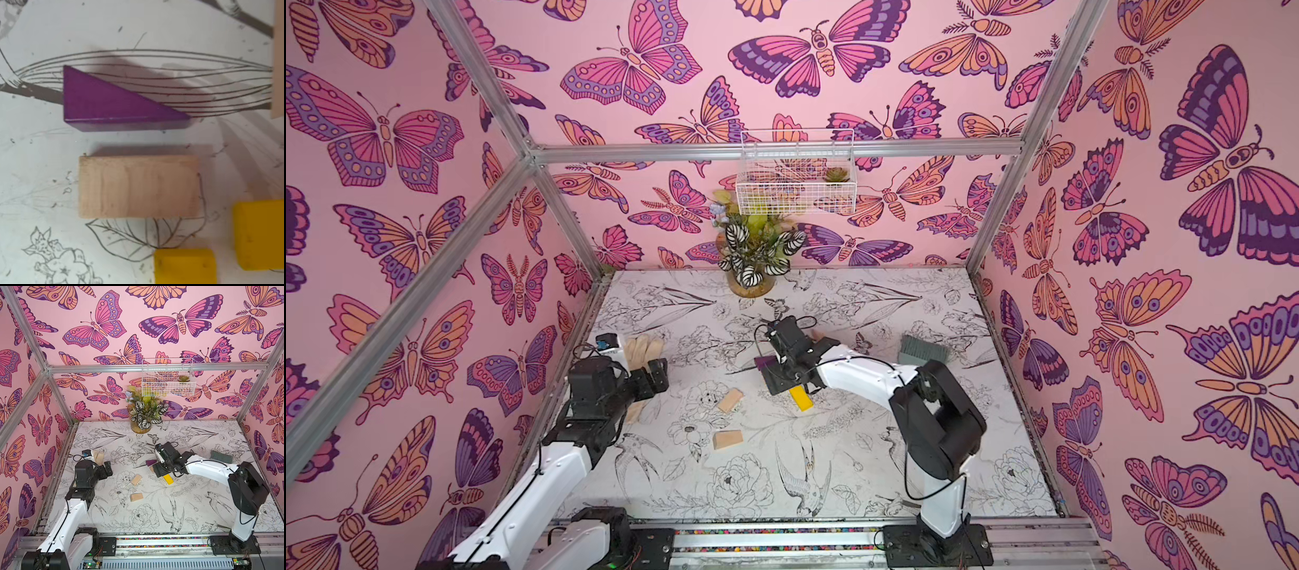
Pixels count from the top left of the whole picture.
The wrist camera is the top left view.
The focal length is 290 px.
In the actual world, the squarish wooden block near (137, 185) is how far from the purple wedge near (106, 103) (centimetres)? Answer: 4.0 centimetres
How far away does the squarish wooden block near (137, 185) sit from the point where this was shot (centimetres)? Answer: 14.4 centimetres
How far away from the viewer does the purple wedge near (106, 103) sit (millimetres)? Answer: 132 millimetres
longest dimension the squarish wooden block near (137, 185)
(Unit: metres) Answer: 0.062 metres
